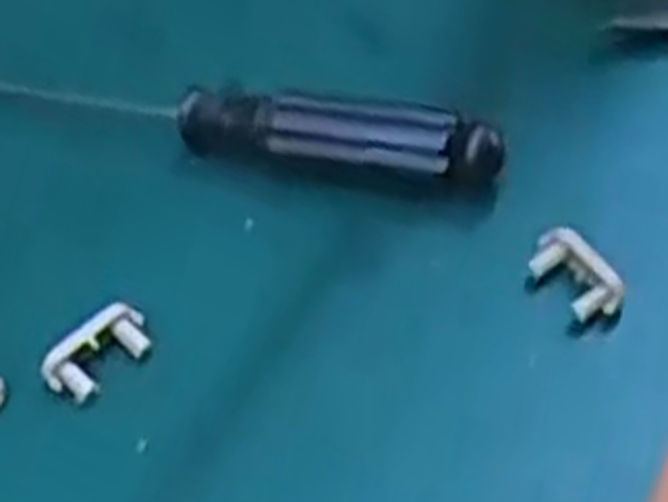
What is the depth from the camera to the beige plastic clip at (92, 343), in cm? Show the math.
Opposite edges: (48, 389), (143, 315)
Physical size across the view ≈ 2.1 cm
Apparent size = √((143 − 48)² + (389 − 315)²) = 120 px
Focal length ≈ 1490 px
Distance = focal length × physical size ÷ apparent size = 1490 × 2.1 ÷ 120 = 26.1 cm
